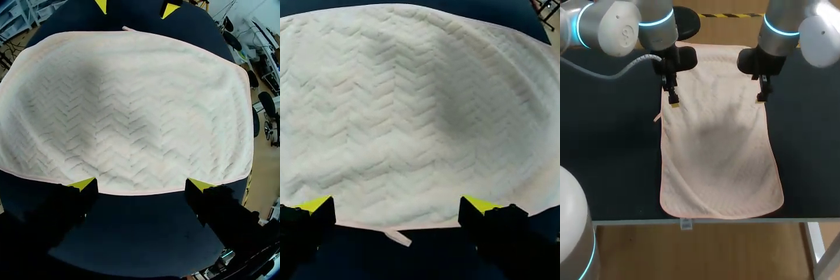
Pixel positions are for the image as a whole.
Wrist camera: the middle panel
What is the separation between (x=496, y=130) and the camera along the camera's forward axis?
0.210 metres

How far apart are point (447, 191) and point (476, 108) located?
107mm

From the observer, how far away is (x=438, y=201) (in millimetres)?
188

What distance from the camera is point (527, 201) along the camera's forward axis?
20.7 centimetres

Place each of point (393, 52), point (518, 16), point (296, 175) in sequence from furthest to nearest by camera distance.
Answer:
point (518, 16) → point (393, 52) → point (296, 175)

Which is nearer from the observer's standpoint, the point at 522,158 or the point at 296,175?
the point at 296,175

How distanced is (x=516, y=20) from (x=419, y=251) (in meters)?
0.447

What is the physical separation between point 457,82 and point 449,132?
65mm

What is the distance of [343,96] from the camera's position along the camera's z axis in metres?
0.183

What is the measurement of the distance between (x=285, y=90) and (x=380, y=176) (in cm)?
17.2

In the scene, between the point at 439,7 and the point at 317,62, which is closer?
the point at 317,62

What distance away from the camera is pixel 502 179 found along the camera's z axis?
20.3 cm

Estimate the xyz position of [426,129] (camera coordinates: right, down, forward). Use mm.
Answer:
(7, -11, 196)

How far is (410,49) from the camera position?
0.665 ft

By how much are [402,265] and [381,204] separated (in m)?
0.092

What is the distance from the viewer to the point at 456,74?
0.209 meters

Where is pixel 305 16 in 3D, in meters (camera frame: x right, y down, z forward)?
(-0.187, -0.214, 0.186)

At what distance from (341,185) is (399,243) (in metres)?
0.099

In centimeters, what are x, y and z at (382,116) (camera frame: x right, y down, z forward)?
(-4.1, -2.6, 18.9)

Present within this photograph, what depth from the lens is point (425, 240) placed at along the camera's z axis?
184mm

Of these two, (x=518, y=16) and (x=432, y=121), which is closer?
(x=432, y=121)

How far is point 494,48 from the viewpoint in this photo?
0.733 feet

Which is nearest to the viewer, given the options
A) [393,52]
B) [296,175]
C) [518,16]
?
[296,175]
